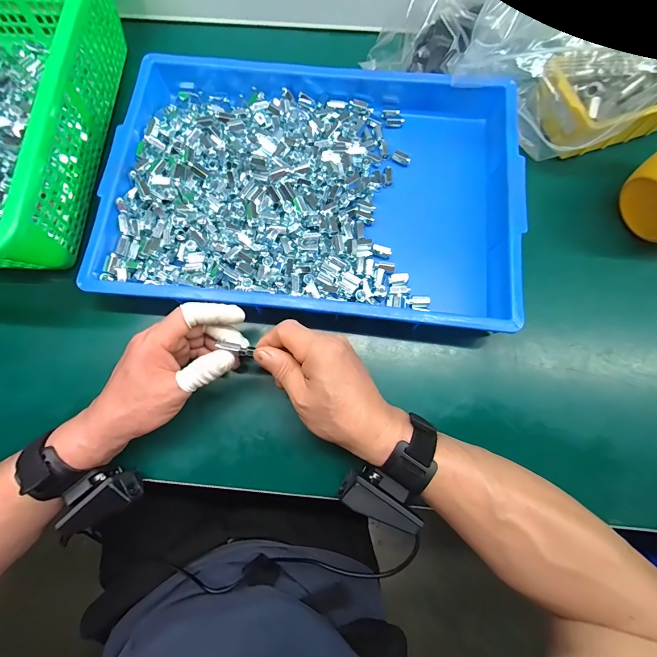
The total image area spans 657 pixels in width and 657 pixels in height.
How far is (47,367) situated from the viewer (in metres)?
0.343

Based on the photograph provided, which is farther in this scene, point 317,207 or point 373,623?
point 373,623

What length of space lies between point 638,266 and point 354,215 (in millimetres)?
314

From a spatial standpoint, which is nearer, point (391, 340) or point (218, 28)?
point (391, 340)

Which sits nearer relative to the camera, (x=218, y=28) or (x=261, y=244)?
(x=261, y=244)

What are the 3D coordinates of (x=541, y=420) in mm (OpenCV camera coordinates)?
(211, 91, 327)

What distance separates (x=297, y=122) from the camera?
381 mm

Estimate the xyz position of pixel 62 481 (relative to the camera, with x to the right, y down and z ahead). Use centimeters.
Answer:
(-21.7, 12.4, 26.8)

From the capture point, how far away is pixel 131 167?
14.02 inches

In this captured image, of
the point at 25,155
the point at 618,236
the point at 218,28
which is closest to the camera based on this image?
the point at 25,155

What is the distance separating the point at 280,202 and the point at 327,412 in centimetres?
22.6

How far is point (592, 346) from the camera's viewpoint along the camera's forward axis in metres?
0.345

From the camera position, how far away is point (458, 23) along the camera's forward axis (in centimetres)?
35.0

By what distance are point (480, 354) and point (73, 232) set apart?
0.450 meters

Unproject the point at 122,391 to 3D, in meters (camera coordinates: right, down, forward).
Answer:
(-0.169, 0.052, 0.269)

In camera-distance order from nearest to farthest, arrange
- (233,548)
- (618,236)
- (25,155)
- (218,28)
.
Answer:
(25,155) < (618,236) < (233,548) < (218,28)

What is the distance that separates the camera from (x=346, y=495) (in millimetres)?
278

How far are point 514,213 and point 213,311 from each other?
30.5 cm

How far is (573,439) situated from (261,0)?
656 millimetres

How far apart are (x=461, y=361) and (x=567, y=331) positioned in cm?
12.4

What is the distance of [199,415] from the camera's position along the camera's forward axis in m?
0.328

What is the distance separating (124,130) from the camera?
356 mm

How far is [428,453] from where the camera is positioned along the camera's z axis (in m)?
0.259
